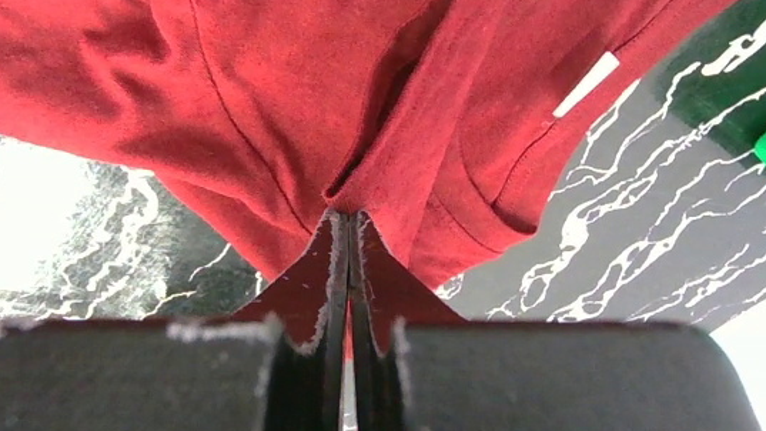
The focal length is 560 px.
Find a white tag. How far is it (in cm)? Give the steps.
Location: (606, 66)
Edges: (554, 116), (615, 56)
Apparent size = √((615 - 554)² + (116 - 56)²) = 86 px
True size ≈ 3.4 cm
Distance from the camera = focal length × true size / apparent size = 560 × 3.4 / 86 = 22.1 cm
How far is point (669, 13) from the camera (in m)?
0.223
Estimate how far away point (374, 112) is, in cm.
21.3
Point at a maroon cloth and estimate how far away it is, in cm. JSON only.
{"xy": [298, 6], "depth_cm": 19.6}
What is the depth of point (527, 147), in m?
0.254
